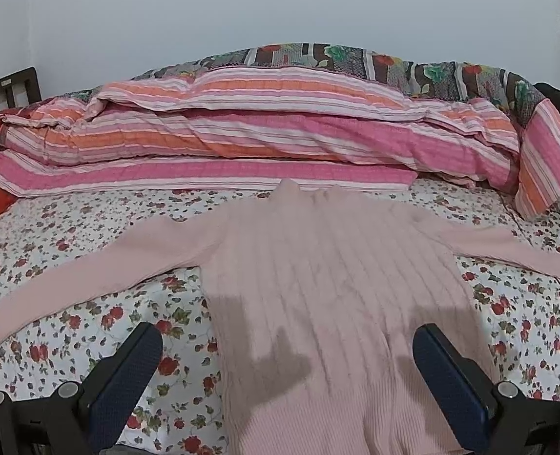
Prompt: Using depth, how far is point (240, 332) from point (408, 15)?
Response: Just about 86.8 centimeters.

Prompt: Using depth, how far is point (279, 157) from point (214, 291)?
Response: Just about 40.0 centimeters.

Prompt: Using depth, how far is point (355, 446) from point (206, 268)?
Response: Just about 28.9 centimeters.

